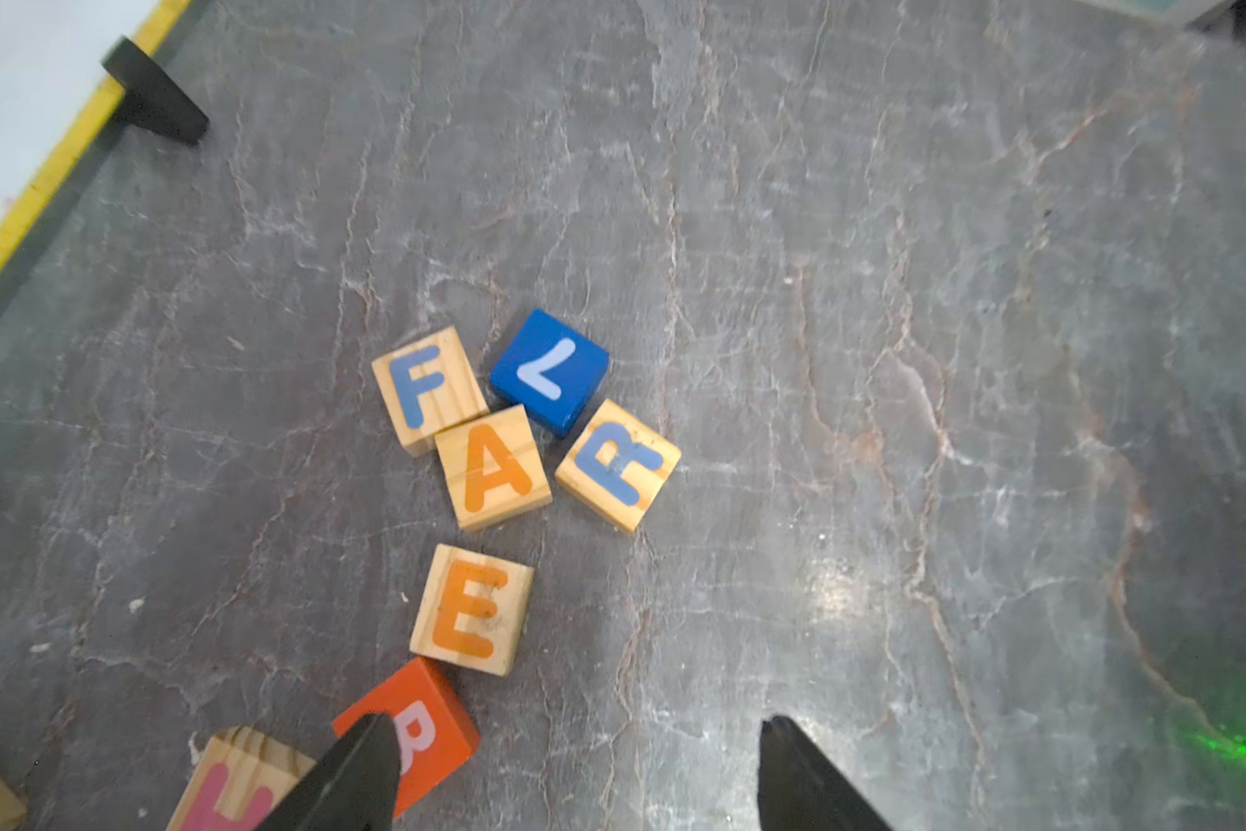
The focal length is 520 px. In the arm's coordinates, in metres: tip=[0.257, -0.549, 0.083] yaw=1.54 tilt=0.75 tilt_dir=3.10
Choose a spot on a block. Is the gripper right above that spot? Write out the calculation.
Block: at (493, 467)
Going straight down, the gripper lands at: (571, 691)
Gap right in the picture: about -0.025 m
Gap up in the picture: about 0.062 m
Picture right, in the arm's axes = (cos(yaw), sin(yaw)) = (cos(1.54), sin(1.54)) = (0.031, 1.000)
Picture up, in the arm's axes = (-sin(yaw), cos(yaw)) = (-1.000, 0.031)
Move = gap right * picture right + gap up * picture up = -0.025 * (0.031, 1.000) + 0.062 * (-1.000, 0.031) = (-0.063, -0.023) m
Goal = tip + move = (0.257, -0.549) + (-0.063, -0.023) = (0.194, -0.572) m
Distance to move = sqrt((-0.063)^2 + (-0.023)^2) = 0.067 m
Lined up (within 0.02 m)? 0.067 >= 0.02, so no
